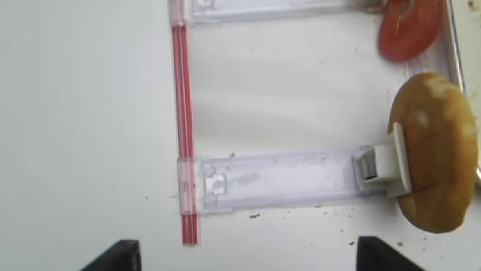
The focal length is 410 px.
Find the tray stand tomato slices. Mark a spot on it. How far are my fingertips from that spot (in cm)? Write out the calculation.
Where the fingertips would meet: at (249, 267), depth ≈ 12.1 cm
Tray stand tomato slices: at (411, 26), depth ≈ 28.3 cm
Forward = object depth - fingertip depth = 28.3 - 12.1 = 16.2 cm
Right of the fingertips ≈ 11.0 cm
Down from the fingertips ≈ -12.6 cm
Distance = sqrt(forward^2 + right^2 + down^2) = sqrt(16.2^2 + 11.0^2 + (-12.6)^2) = 23.3 cm
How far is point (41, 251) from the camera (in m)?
0.28
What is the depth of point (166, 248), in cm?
28.4
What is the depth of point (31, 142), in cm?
29.6
